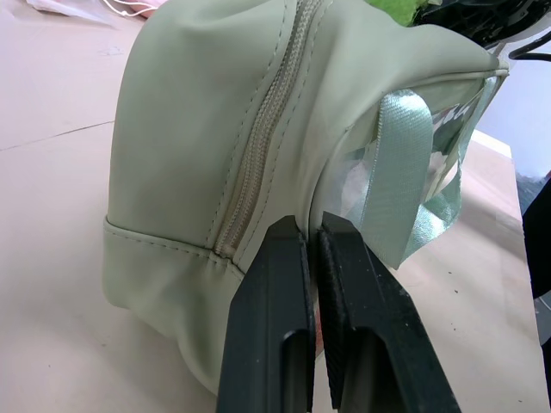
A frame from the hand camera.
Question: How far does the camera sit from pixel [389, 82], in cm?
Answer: 9.1 centimeters

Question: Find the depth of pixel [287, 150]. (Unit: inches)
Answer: 4.0 inches

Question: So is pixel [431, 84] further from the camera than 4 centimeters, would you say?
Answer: yes

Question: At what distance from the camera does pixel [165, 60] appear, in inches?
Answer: 4.0 inches

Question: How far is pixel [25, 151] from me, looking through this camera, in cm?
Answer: 23.7 centimeters

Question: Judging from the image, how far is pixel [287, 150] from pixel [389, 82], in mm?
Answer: 34 millimeters

